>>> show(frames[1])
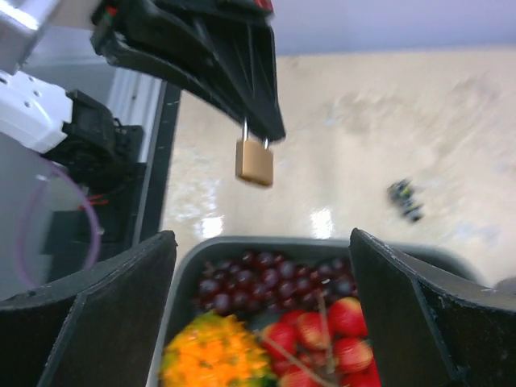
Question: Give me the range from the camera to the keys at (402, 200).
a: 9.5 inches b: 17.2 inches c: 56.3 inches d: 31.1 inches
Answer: b

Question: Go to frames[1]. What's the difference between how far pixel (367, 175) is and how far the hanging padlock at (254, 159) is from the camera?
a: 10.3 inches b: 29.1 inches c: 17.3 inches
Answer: a

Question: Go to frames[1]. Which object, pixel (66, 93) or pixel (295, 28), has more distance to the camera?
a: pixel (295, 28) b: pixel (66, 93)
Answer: a

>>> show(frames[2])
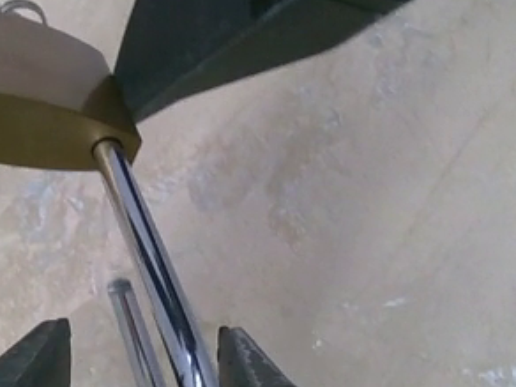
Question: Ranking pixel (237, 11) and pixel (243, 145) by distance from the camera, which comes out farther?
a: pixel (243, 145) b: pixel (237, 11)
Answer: a

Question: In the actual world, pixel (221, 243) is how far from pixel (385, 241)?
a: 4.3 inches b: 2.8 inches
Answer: b

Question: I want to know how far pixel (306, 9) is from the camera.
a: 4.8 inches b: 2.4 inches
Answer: a

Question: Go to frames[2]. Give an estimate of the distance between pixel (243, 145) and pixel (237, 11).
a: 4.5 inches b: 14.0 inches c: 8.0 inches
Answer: c

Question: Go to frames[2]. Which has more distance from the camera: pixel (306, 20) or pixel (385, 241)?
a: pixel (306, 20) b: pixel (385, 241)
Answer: b

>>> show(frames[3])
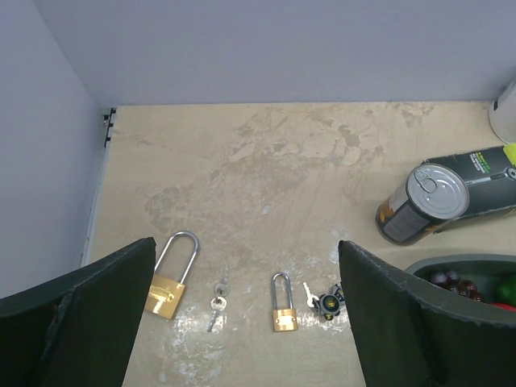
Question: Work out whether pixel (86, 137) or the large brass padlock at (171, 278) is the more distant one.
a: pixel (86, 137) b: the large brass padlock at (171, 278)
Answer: a

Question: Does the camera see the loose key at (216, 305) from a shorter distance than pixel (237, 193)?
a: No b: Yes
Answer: b

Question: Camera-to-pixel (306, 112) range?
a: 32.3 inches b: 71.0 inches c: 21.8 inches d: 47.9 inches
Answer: c

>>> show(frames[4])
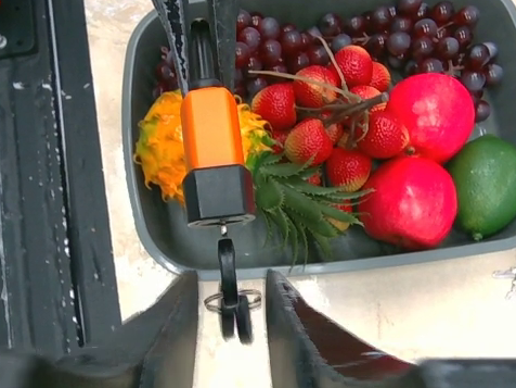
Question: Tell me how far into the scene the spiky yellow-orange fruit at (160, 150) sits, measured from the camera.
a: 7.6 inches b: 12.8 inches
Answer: b

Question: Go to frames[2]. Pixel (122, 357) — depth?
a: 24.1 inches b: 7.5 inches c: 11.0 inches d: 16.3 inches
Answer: c

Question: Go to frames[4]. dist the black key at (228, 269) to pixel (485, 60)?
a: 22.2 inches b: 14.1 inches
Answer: b

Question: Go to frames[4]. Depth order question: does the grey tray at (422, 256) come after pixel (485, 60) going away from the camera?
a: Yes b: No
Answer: b

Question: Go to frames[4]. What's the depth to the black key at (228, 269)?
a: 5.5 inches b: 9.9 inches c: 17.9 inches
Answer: a

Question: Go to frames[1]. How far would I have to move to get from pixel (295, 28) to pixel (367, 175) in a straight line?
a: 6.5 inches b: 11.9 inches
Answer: b

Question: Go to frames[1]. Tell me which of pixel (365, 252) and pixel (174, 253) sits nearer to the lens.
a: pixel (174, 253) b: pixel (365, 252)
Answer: b

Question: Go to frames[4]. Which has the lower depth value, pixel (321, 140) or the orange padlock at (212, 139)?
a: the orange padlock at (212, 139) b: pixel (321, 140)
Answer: a

